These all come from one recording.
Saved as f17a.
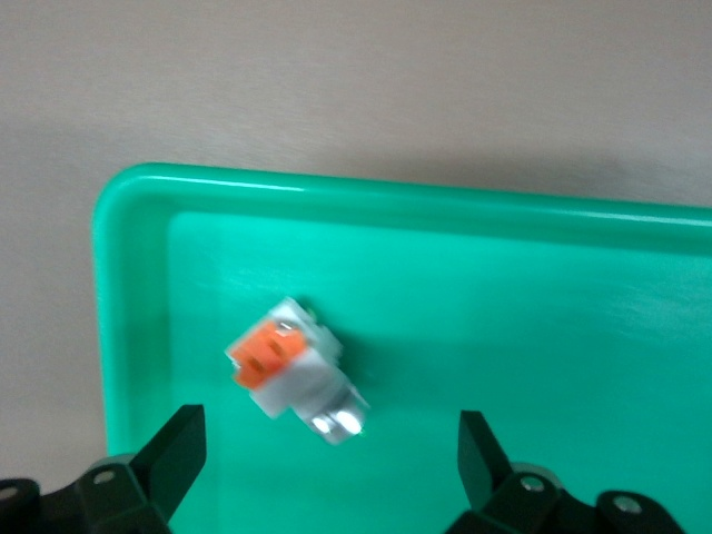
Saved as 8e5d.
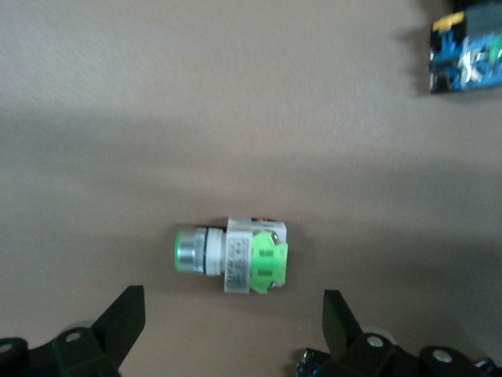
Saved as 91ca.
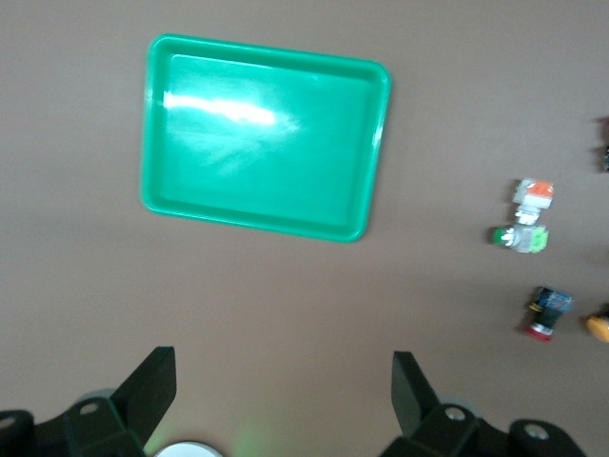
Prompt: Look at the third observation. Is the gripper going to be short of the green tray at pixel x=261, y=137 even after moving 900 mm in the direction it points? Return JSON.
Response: {"estimate": false}

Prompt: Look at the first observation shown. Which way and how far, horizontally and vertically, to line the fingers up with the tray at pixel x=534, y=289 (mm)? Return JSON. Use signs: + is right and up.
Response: {"right_mm": 89, "up_mm": 51}

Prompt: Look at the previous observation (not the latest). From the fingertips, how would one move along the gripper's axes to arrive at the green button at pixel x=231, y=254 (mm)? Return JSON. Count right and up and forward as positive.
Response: {"right_mm": -2, "up_mm": 28, "forward_mm": 5}

